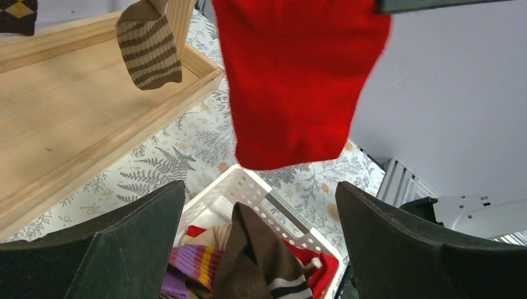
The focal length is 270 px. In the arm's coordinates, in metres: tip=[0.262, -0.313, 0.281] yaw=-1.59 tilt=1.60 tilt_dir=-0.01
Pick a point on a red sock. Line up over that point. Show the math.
Red sock: at (302, 47)
Where the gripper would land: (185, 284)
Offset right in the image: about -0.010 m (measured in the arm's xy plane; from this camera angle, the point appears right of the landing spot)
Offset up in the image: about 0.030 m
Image right, in the arm's axes = (cos(yaw), sin(yaw)) = (cos(-1.59), sin(-1.59)) = (-0.019, -1.000)
Image up, in the arm's axes = (-sin(yaw), cos(yaw)) = (1.000, -0.019)
Move = offset right * image right + offset up * image up = -0.010 * (-0.019, -1.000) + 0.030 * (1.000, -0.019) = (0.030, 0.009) m
Goal = tip + move = (0.262, -0.313) + (0.030, 0.009) = (0.292, -0.304) m
Distance to move = sqrt(0.030^2 + 0.009^2) = 0.031 m
Lined up to begin with (within 0.02 m)? 0.031 >= 0.02, so no
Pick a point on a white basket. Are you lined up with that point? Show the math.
White basket: at (238, 186)
Where the gripper would land: (185, 284)
Offset right in the image: about 0.056 m
Offset up in the image: about 0.150 m
Image right, in the arm's axes = (cos(yaw), sin(yaw)) = (cos(-1.59), sin(-1.59)) = (-0.019, -1.000)
Image up, in the arm's axes = (-sin(yaw), cos(yaw)) = (1.000, -0.019)
Move = offset right * image right + offset up * image up = 0.056 * (-0.019, -1.000) + 0.150 * (1.000, -0.019) = (0.149, -0.059) m
Goal = tip + move = (0.262, -0.313) + (0.149, -0.059) = (0.411, -0.372) m
Distance to move = sqrt(0.149^2 + (-0.059)^2) = 0.160 m
Lined up (within 0.02 m)? 0.160 >= 0.02, so no
